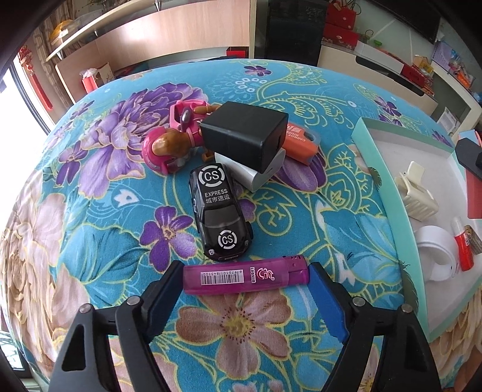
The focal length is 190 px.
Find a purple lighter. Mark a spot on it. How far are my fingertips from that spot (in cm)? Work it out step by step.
Where the fingertips would meet: at (244, 261), depth ≈ 13.1 cm
Purple lighter: at (246, 278), depth ≈ 10.7 cm
Forward = object depth - fingertip depth = 10.7 - 13.1 = -2.4 cm
Right of the fingertips ≈ 0.1 cm
Down from the fingertips ≈ 0.5 cm
Distance = sqrt(forward^2 + right^2 + down^2) = sqrt((-2.4)^2 + 0.1^2 + 0.5^2) = 2.5 cm
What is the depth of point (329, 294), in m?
0.078
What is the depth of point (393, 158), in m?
0.167
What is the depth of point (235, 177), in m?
0.146
